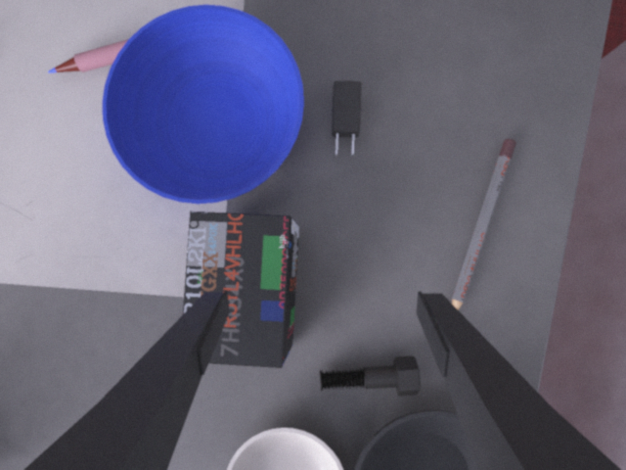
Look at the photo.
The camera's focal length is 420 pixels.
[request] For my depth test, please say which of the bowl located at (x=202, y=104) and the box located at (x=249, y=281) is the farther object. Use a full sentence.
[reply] As for the bowl located at (x=202, y=104) and the box located at (x=249, y=281), the farther away is the bowl.
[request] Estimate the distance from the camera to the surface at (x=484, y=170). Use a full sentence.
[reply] Seen from the camera, the surface at (x=484, y=170) lies at a depth of 0.338 m.
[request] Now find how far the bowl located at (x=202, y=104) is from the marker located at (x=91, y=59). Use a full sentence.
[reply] The estimated distance from the bowl located at (x=202, y=104) to the marker located at (x=91, y=59) is 0.097 m.
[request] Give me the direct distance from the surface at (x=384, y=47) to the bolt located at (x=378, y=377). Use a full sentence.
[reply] The Euclidean distance from the surface at (x=384, y=47) to the bolt located at (x=378, y=377) measures 0.261 m.
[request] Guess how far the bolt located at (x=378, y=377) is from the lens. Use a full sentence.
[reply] The bolt located at (x=378, y=377) has a depth from the camera of 0.311 m.
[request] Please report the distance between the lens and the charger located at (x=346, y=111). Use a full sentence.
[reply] From where the picture was taken, the charger located at (x=346, y=111) is about 0.330 m away.
